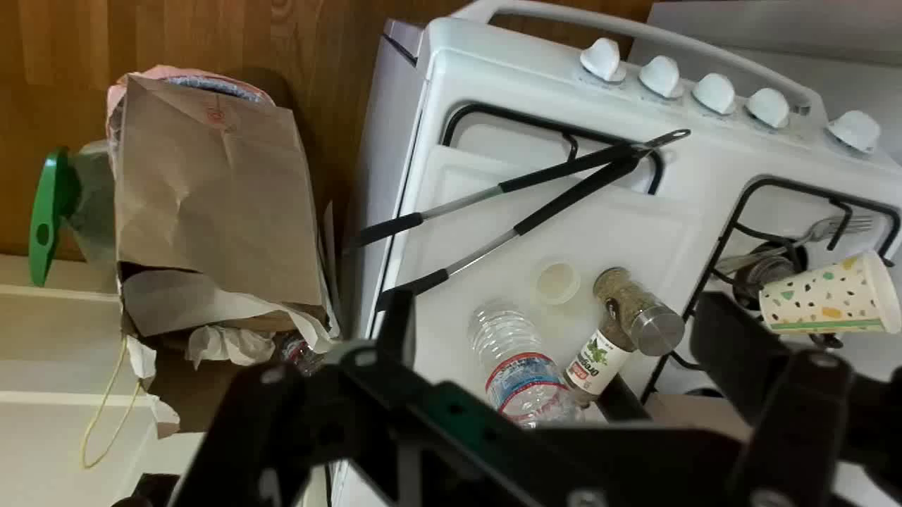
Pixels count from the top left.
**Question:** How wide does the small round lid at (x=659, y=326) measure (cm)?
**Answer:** 4.4 centimeters

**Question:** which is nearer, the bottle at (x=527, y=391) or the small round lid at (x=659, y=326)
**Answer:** the bottle

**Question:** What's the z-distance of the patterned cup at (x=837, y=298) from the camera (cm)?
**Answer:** 53.2 centimeters

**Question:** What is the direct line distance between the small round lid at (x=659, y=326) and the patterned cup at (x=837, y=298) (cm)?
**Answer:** 24.2 centimeters

